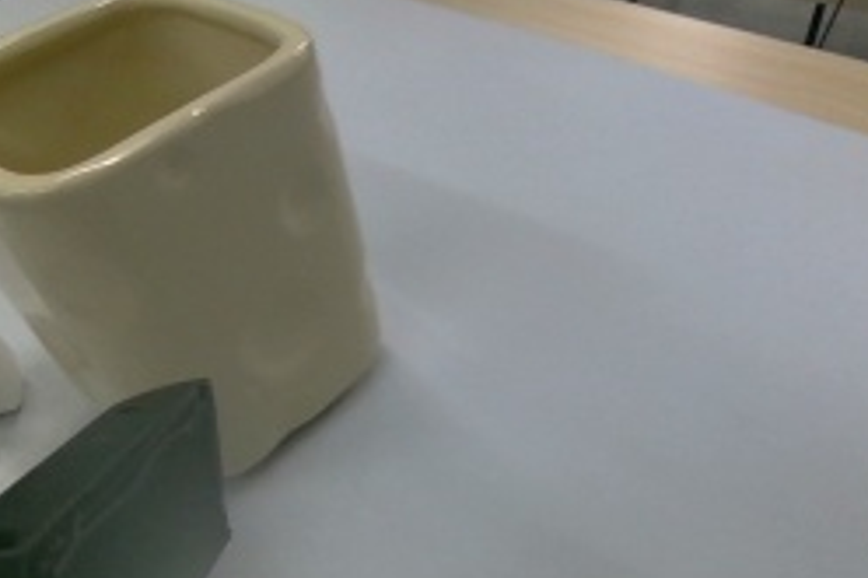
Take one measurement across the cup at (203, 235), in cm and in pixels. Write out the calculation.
Actual span ≈ 12.3 cm
Edge pixels: (56, 19), (320, 407)
Span in the image = sqrt((320 - 56)^2 + (407 - 19)^2) = 469 px
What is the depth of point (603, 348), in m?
0.248
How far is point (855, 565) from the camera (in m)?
0.191
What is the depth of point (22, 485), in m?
0.070
